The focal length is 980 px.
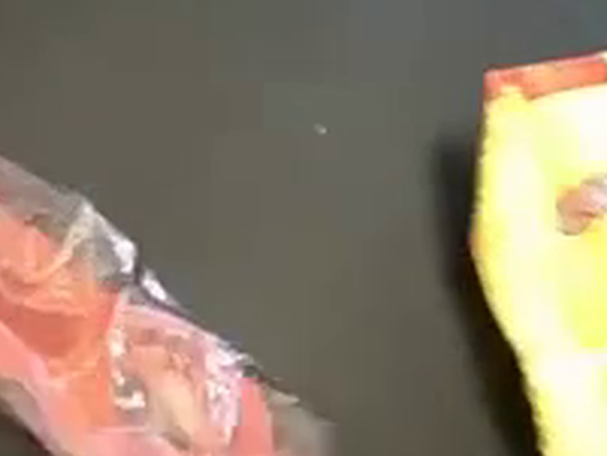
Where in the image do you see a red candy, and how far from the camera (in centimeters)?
[64,357], 10.1 centimeters

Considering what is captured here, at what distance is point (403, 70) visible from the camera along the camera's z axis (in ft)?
0.48

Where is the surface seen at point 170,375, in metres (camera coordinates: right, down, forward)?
(-0.014, 0.016, 0.103)

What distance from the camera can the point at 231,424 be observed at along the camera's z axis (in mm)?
102

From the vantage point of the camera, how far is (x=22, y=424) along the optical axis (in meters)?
0.10

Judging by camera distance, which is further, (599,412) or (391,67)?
(391,67)

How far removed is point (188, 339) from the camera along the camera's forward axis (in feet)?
0.35

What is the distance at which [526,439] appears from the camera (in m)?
0.13

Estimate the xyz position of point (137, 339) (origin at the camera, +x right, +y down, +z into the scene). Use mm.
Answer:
(-18, 12, 104)

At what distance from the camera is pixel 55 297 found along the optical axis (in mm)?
104

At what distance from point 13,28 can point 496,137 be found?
0.209 ft

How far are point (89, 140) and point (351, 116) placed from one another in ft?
0.12

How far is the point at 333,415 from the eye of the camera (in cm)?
12.2

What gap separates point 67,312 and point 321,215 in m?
0.04

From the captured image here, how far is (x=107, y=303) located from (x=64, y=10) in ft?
0.15

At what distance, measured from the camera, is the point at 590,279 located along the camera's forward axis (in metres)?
0.13
